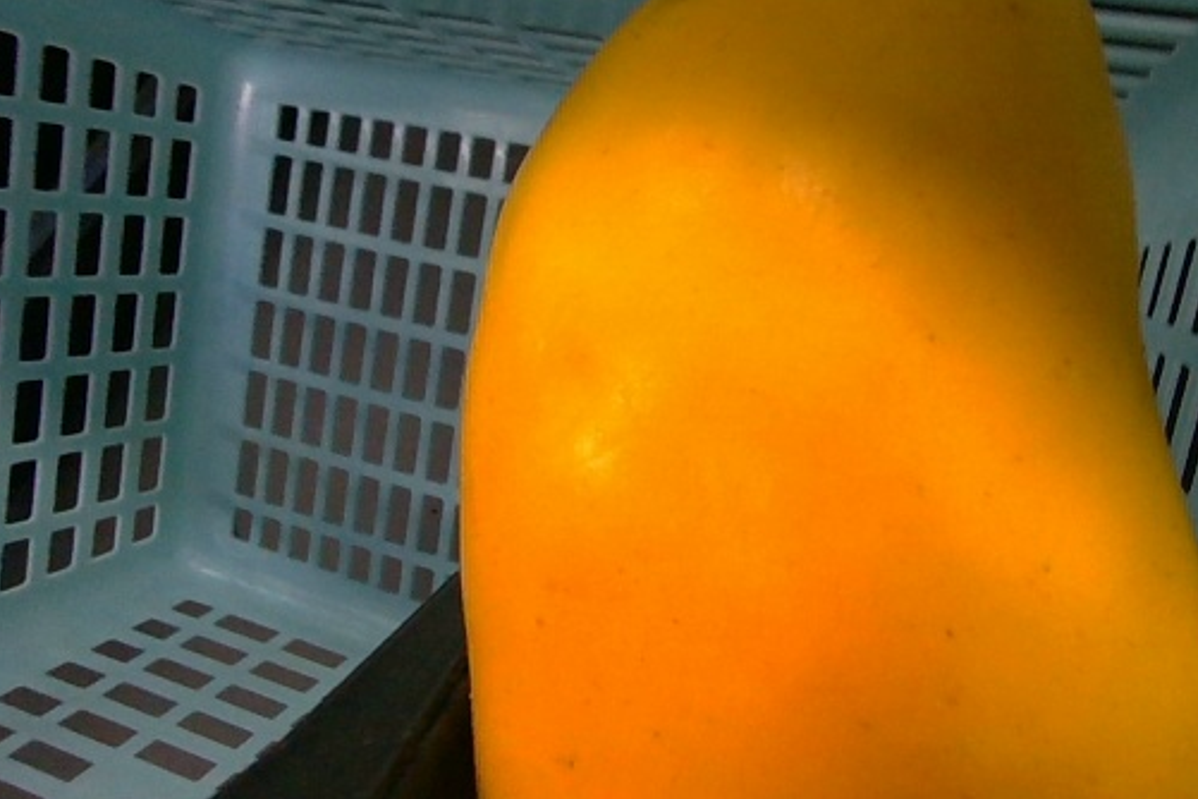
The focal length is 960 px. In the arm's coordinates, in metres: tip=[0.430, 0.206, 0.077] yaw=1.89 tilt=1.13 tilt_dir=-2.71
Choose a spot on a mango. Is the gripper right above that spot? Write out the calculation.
Mango: at (845, 424)
Where the gripper would land: (802, 529)
Gap right in the image ≈ 0.009 m
Gap up in the image ≈ -0.008 m (measured parallel to the ground, though from here the point appears above the landing spot)
Image right, in the arm's axes = (cos(yaw), sin(yaw)) = (cos(1.89), sin(1.89)) = (-0.314, 0.949)
Image up, in the arm's axes = (-sin(yaw), cos(yaw)) = (-0.949, -0.314)
Move = gap right × image right + gap up × image up = 0.009 × (-0.314, 0.949) + (-0.008) × (-0.949, -0.314) = (0.005, 0.011) m
New position = tip + move = (0.430, 0.206) + (0.005, 0.011) = (0.435, 0.217) m
Length of the move = √(0.005² + 0.011²) = 0.012 m
Lined up (within 0.02 m)? 0.012 < 0.02, so yes
